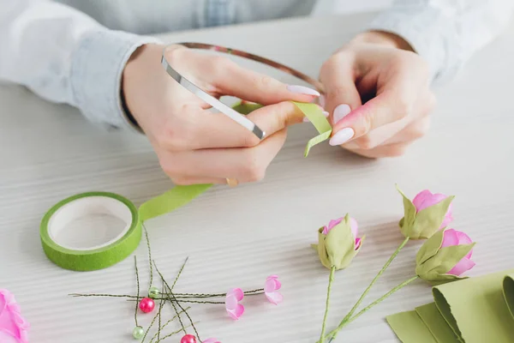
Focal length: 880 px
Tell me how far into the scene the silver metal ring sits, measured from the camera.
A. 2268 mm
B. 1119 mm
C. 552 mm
C. 552 mm
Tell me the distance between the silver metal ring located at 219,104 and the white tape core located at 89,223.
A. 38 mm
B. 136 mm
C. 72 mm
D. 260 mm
B. 136 mm
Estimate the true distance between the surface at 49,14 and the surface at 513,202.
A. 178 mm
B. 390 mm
B. 390 mm
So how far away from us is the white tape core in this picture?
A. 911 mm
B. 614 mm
B. 614 mm
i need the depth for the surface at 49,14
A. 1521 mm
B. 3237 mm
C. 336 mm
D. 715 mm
D. 715 mm
